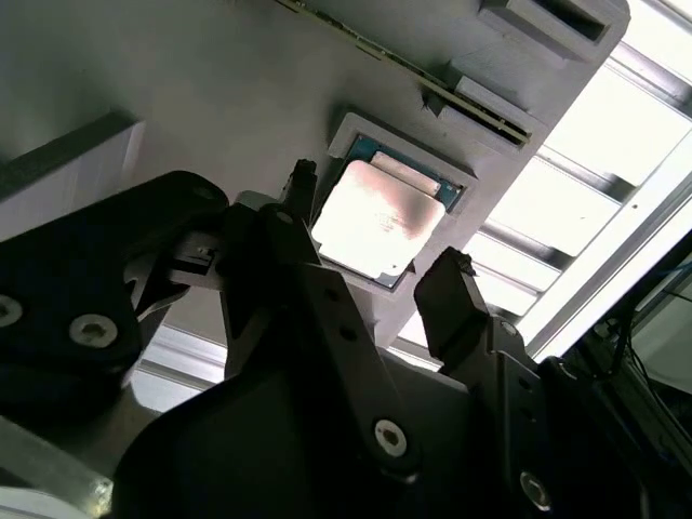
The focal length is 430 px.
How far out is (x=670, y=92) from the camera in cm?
16.4

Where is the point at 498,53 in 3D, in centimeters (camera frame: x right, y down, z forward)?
(5.5, -7.2, 15.1)

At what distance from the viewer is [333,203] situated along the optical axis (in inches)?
6.53

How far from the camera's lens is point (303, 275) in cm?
8.8

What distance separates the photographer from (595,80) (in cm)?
16.1

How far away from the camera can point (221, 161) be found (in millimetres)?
173

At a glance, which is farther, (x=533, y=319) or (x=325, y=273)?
(x=533, y=319)

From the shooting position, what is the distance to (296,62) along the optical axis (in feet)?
0.503

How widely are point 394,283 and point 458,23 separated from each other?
103 millimetres

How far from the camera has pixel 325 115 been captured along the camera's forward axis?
16.3 centimetres

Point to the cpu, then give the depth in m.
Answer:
(378, 216), 0.168 m

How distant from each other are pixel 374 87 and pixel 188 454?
139 mm

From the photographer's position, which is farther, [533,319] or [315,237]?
[533,319]

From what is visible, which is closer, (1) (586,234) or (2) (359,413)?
(2) (359,413)

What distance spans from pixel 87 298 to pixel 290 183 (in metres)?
0.073

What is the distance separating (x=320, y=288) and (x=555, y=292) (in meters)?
0.168

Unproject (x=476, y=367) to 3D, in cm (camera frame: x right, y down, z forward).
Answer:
(3.1, 2.6, 10.2)

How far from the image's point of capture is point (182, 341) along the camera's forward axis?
0.764 ft
